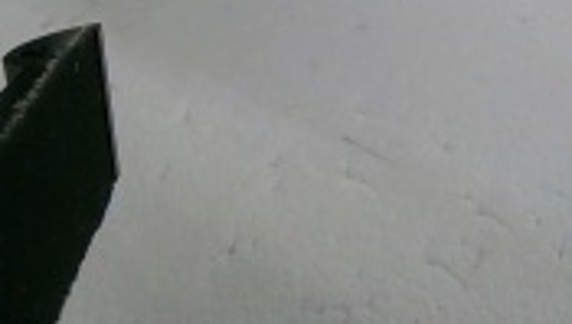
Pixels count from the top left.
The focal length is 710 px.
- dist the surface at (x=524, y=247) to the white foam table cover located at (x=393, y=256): 1.2 in
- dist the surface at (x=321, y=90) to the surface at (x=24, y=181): 4.7 in
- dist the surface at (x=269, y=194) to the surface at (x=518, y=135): 2.7 in
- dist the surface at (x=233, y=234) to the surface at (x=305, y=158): 1.1 in
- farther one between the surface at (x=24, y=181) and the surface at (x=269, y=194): the surface at (x=269, y=194)
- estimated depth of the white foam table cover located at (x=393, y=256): 6.5 in
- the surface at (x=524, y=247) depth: 6.6 in
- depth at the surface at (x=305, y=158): 7.2 in
